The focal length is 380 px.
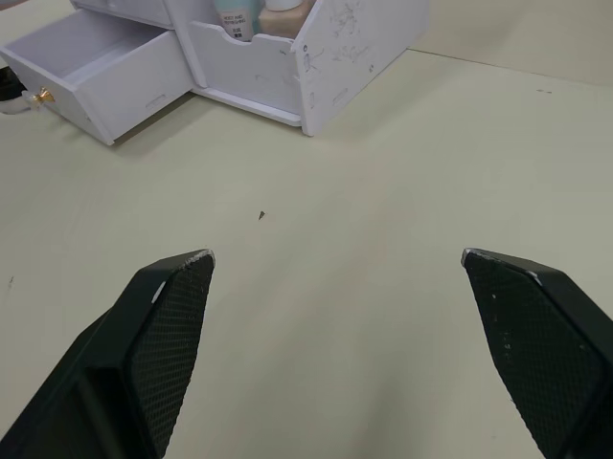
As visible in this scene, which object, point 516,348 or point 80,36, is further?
point 80,36

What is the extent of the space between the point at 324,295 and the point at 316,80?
149 mm

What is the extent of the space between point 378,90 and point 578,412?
0.908 ft

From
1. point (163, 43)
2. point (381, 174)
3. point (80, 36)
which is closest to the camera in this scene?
point (381, 174)

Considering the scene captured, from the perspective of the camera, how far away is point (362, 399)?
150 millimetres

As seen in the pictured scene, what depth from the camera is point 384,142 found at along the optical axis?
0.257 m

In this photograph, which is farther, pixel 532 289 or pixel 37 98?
pixel 37 98

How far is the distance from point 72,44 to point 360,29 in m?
0.276

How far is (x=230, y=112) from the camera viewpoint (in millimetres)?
310

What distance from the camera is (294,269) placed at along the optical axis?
7.82 inches

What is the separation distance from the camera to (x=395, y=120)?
273 mm

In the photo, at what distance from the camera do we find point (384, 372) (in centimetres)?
15.2

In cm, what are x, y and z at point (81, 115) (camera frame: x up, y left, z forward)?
(8.3, 16.7, 27.8)

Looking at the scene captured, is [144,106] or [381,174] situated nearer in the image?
[381,174]

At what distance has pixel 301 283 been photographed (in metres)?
0.192

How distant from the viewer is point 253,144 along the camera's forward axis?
276 millimetres

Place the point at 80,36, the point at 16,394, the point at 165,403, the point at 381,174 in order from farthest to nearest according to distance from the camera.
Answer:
the point at 80,36, the point at 381,174, the point at 16,394, the point at 165,403

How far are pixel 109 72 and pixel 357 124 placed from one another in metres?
0.182

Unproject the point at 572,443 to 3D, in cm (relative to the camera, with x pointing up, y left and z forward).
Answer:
(-3.7, -4.6, 6.4)

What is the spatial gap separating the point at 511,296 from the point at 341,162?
7.13 inches

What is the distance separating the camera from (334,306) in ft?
0.590

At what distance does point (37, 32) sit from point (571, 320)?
0.434 metres

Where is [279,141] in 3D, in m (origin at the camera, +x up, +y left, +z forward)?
(0.063, 0.019, 0.274)
